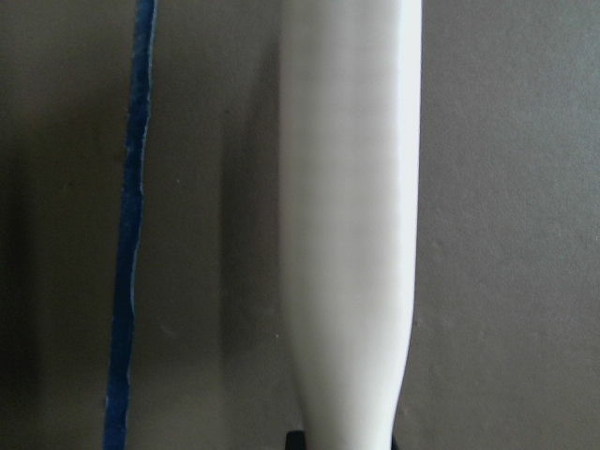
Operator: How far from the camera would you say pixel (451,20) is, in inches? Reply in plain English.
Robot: About 7.7 inches from the camera.
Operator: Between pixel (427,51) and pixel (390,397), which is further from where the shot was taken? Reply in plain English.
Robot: Pixel (427,51), I'd say.
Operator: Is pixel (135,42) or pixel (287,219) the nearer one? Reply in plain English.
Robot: Pixel (287,219) is nearer.
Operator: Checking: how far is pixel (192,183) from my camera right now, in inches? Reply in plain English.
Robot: 7.7 inches from the camera.
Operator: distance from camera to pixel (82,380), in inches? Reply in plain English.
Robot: It's roughly 7.6 inches from the lens.
